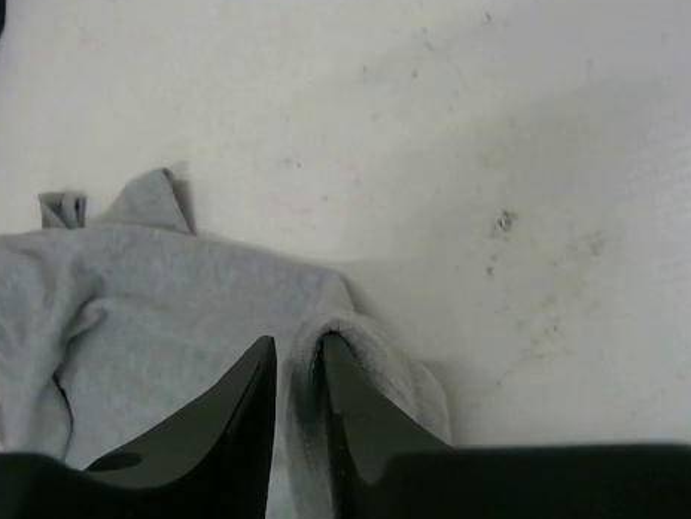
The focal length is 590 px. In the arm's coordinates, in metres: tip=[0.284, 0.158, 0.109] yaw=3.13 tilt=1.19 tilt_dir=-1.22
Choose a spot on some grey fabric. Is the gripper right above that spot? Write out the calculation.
Grey fabric: pixel (420, 384)
Going straight down, the gripper lands at: (472, 353)
Offset right in the picture ~ -0.015 m
Offset up in the picture ~ -0.010 m
Picture right, in the arm's axes = (cos(yaw), sin(yaw)) = (cos(3.13), sin(3.13)) = (-1.000, 0.012)
Picture up, in the arm's axes = (-sin(yaw), cos(yaw)) = (-0.012, -1.000)
Move = offset right * picture right + offset up * picture up = -0.015 * (-1.000, 0.012) + (-0.010) * (-0.012, -1.000) = (0.015, 0.010) m
Goal = tip + move = (0.284, 0.158) + (0.015, 0.010) = (0.299, 0.168) m
Distance to move = sqrt(0.015**2 + 0.010**2) = 0.018 m
Lined up (within 0.02 m)? 0.018 < 0.02, so yes
